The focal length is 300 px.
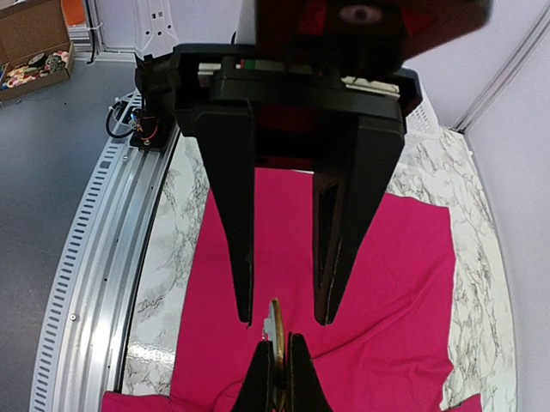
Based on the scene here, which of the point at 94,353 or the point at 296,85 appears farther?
the point at 94,353

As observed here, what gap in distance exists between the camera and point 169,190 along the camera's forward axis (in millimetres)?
450

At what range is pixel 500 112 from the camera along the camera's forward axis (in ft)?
1.91

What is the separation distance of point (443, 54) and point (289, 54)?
71.5cm

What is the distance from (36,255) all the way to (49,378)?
187 millimetres

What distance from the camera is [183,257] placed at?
1.323 feet

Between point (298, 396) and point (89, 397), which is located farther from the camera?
point (89, 397)

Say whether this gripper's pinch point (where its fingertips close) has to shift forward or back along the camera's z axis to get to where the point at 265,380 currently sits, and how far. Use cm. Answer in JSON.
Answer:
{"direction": "back", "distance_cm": 2.3}

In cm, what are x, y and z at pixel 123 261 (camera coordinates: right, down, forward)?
(-20.7, 8.2, 38.4)

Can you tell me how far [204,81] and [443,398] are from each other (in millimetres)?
535

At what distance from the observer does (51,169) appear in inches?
16.80

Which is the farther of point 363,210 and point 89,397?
point 89,397

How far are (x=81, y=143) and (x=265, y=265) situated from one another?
15.63 inches

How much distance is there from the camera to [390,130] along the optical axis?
94 millimetres

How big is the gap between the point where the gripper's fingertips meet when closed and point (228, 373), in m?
0.29

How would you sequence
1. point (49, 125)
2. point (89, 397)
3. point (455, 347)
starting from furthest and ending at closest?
point (49, 125)
point (455, 347)
point (89, 397)

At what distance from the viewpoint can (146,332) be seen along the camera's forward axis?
1.123ft

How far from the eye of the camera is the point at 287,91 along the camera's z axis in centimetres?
9.3

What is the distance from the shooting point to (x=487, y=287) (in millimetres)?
469

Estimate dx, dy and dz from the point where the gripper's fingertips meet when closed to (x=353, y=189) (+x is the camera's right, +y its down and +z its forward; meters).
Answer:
(0.028, -0.057, 0.005)

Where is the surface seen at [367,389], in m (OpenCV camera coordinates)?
(0.140, 0.262, 0.347)

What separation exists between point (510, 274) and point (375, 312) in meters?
0.39

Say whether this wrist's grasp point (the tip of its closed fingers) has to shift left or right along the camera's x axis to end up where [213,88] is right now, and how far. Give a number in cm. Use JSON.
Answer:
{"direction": "left", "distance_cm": 1.9}

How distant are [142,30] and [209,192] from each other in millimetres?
272

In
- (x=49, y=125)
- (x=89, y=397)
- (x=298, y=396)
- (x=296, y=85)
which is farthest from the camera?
(x=49, y=125)

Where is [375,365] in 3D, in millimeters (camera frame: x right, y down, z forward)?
(156, 233, 366)

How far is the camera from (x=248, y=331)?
366mm
